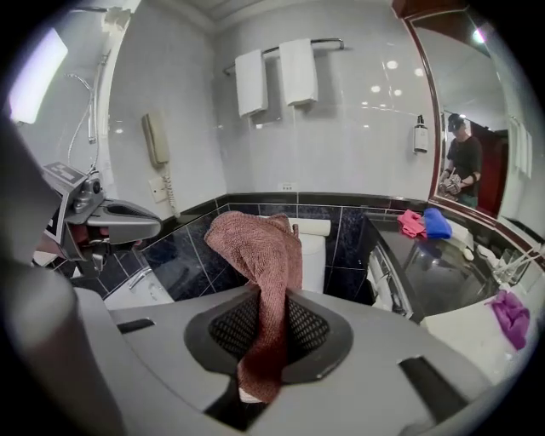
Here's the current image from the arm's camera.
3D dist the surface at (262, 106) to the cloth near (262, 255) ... 0.617 m
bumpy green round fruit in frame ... no
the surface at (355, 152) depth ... 0.471 m
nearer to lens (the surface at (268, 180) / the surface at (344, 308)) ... the surface at (344, 308)
